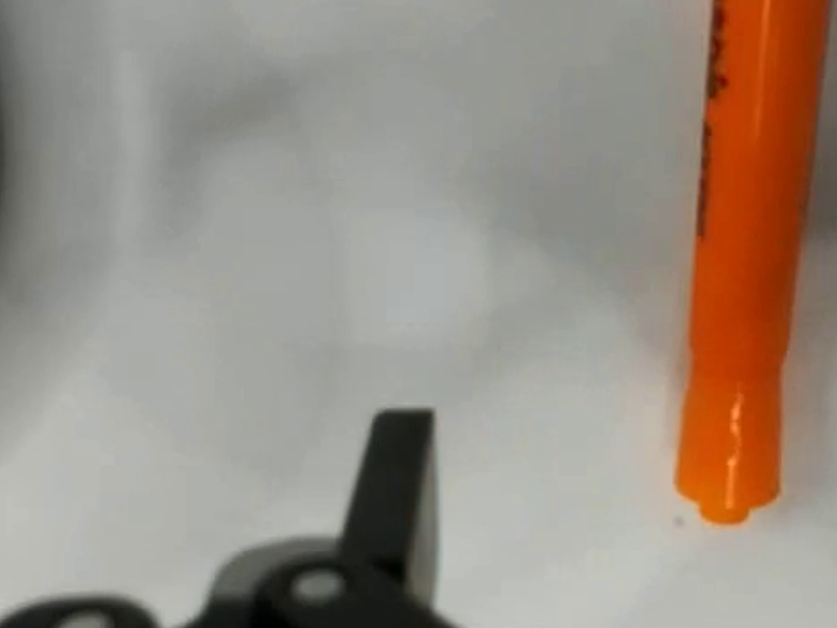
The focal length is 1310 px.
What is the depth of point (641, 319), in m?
0.235
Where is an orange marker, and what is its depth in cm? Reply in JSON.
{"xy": [768, 76], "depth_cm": 19.8}
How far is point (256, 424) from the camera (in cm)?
25.8
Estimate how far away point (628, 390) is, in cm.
24.0
